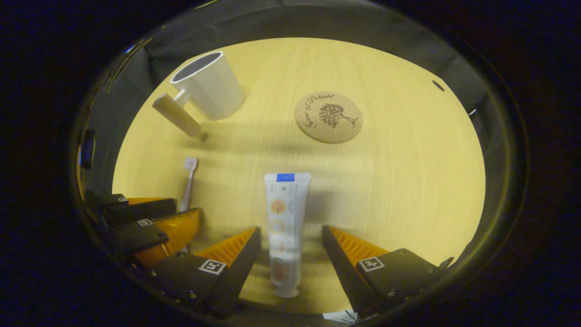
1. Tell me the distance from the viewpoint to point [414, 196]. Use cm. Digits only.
13.6
